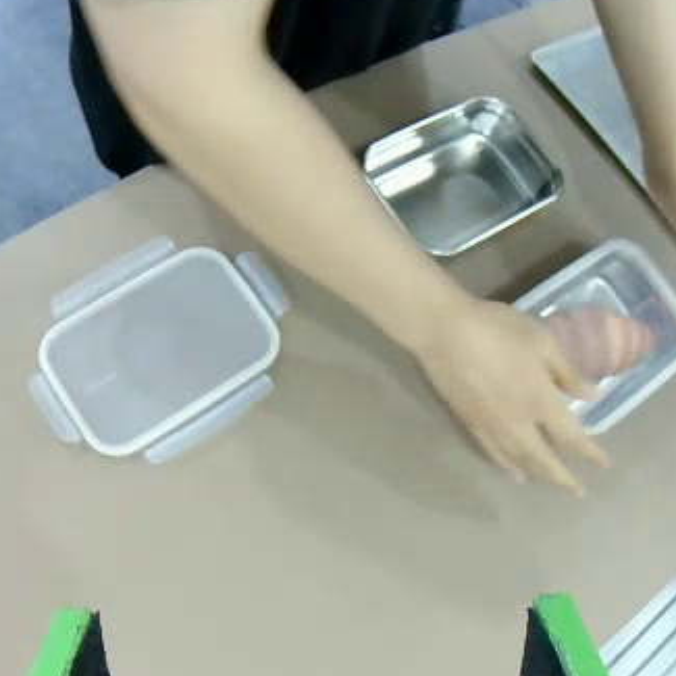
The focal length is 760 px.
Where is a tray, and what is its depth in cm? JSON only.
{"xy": [462, 173], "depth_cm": 72.5}
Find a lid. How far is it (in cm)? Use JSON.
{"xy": [157, 350], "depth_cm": 62.1}
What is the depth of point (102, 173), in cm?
165.5
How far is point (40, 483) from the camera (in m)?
0.582
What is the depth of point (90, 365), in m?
0.608
